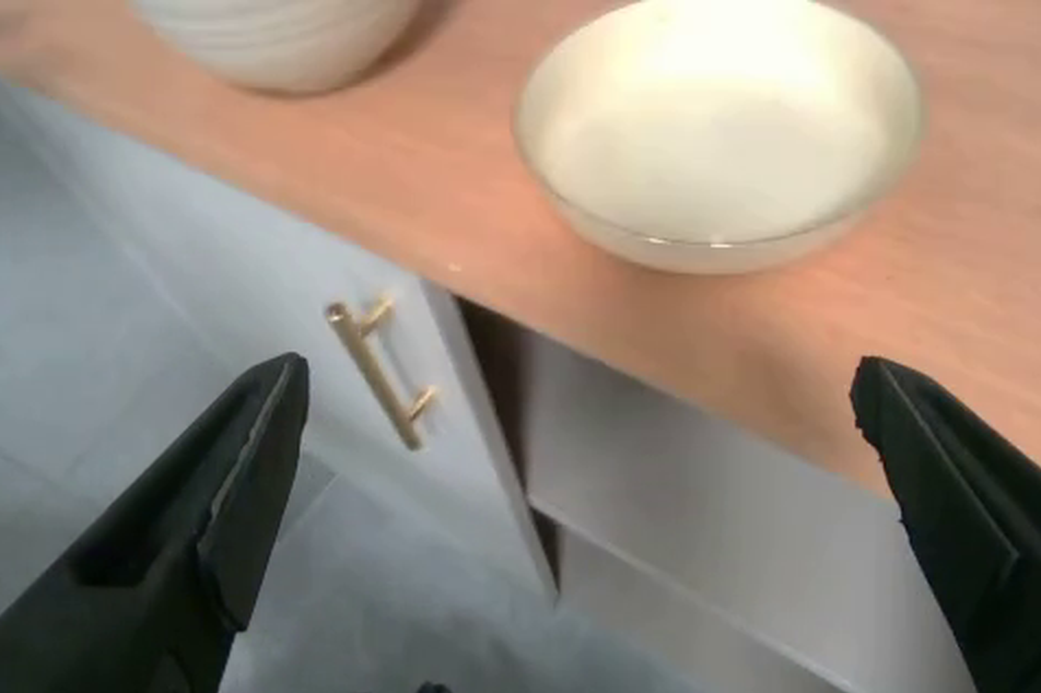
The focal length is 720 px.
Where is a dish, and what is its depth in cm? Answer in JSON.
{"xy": [716, 127], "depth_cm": 27.3}
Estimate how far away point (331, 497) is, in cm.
107.8
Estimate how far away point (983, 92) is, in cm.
27.3
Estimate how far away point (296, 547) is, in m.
1.053
